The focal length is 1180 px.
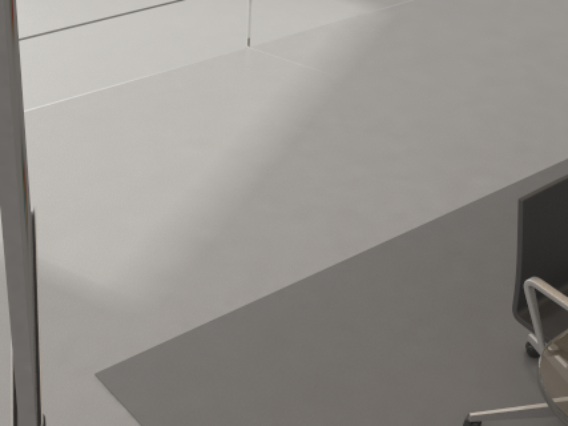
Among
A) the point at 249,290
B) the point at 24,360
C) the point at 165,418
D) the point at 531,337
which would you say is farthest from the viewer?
the point at 249,290

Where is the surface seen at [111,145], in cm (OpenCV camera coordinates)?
(-68, -27, 480)

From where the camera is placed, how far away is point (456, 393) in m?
3.72

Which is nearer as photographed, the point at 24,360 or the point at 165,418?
the point at 24,360

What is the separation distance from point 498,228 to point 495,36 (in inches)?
65.7

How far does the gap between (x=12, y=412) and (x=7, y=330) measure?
5.86 ft

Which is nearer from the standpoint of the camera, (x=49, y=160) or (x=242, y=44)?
(x=49, y=160)

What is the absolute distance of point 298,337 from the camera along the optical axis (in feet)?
12.8

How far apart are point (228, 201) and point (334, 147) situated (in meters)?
0.59

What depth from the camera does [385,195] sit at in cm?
461

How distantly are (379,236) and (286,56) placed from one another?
4.68 ft

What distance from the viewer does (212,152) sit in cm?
480

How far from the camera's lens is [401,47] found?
18.5 feet

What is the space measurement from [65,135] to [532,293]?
7.64 feet

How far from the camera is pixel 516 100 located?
5.29m

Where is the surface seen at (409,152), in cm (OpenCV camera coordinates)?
(52, -25, 487)

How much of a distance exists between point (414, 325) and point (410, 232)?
0.53 m

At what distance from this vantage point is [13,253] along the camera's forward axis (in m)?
1.91

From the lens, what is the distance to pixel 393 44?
18.6 ft

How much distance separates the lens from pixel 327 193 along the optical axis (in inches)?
181

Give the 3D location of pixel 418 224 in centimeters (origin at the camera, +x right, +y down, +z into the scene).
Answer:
(51, 4, 446)

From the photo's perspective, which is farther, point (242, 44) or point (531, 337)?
point (242, 44)

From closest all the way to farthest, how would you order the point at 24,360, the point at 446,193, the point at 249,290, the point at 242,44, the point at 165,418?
the point at 24,360 < the point at 165,418 < the point at 249,290 < the point at 446,193 < the point at 242,44
